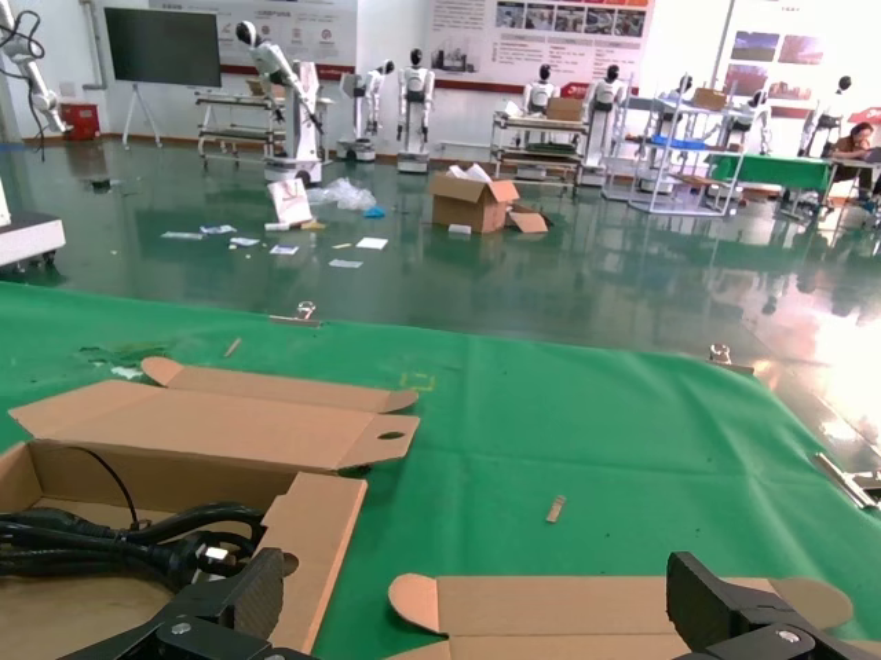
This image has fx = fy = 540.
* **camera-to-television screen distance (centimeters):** 564.3
